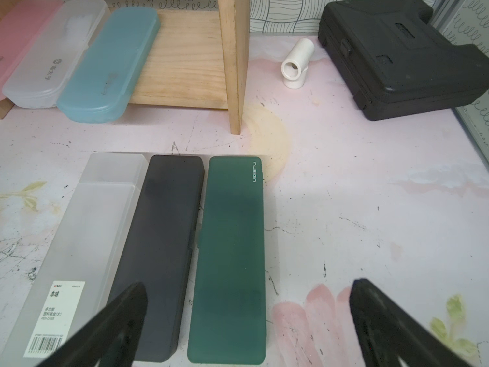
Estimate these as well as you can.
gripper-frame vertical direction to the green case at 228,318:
down
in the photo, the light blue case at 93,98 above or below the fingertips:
above
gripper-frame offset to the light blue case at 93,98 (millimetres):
left: 181, up: 40, forward: 199
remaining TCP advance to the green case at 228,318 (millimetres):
58
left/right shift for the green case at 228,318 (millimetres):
left: 17
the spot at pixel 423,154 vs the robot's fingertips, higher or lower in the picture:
higher
